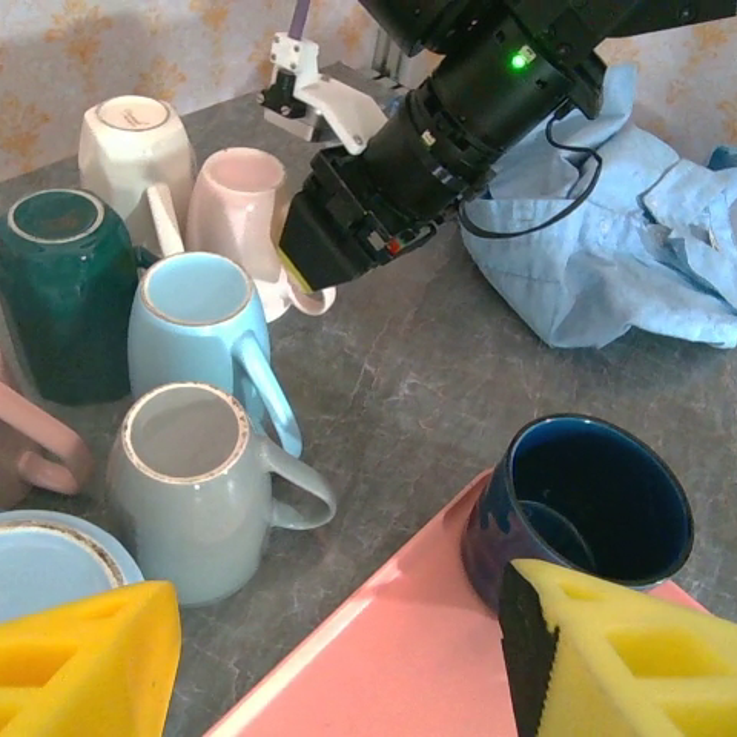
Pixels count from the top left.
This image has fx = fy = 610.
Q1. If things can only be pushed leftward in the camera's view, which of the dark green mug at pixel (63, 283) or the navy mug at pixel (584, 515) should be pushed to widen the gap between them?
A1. the dark green mug

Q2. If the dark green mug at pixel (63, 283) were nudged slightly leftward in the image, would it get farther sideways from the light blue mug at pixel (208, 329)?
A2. yes

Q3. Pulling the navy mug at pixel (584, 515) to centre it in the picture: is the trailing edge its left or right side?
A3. right

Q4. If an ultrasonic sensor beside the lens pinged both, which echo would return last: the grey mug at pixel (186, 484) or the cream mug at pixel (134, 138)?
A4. the cream mug

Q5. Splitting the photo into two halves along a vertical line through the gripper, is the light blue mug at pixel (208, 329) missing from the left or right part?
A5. right

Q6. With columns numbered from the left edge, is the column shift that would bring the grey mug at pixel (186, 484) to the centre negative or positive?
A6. positive

